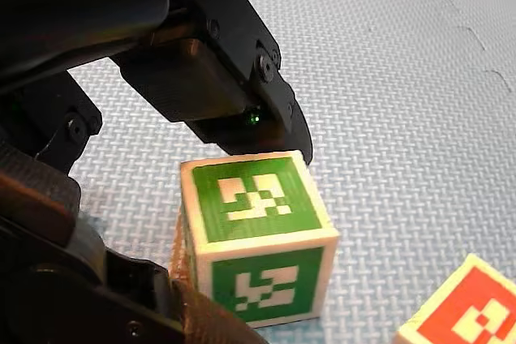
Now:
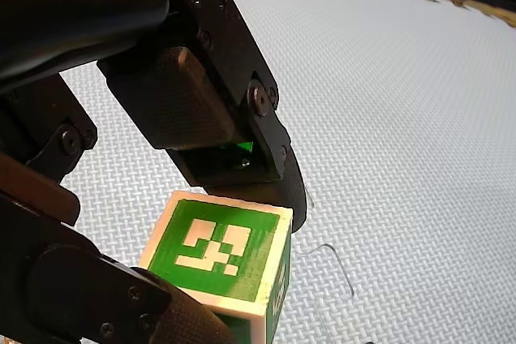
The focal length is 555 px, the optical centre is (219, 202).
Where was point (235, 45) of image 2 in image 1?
moved
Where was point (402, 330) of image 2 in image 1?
out of view
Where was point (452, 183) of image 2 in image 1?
out of view
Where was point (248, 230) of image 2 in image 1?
moved
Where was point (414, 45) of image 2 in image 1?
out of view
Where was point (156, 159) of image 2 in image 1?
[380, 101]
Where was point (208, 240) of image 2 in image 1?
moved
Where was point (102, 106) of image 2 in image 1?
[317, 43]
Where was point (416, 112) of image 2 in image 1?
out of view
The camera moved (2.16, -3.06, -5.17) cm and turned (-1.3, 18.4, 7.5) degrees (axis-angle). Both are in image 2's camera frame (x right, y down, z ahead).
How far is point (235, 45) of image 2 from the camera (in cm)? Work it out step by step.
In image 1: it moved, so can't triangulate
Estimated depth ≈ 11.5 cm
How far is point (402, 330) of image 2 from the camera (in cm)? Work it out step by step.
In image 1: out of view, so can't triangulate
Estimated depth ≈ 22.1 cm
